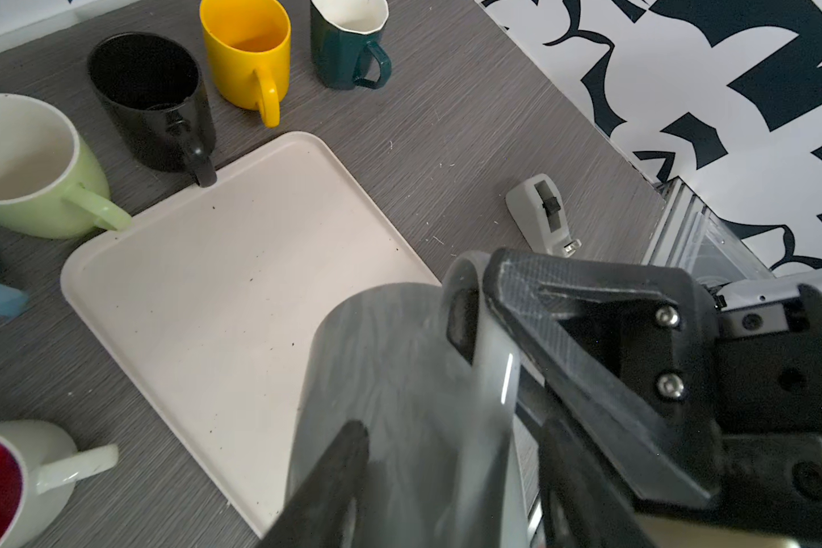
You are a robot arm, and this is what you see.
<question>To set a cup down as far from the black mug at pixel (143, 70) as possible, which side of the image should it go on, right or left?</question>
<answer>Right.</answer>
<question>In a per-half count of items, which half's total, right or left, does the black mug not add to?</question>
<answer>Right.</answer>
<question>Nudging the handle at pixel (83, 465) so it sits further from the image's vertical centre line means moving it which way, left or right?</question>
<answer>Left.</answer>
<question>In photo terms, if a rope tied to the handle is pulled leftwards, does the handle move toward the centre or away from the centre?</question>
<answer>Away from the centre.</answer>
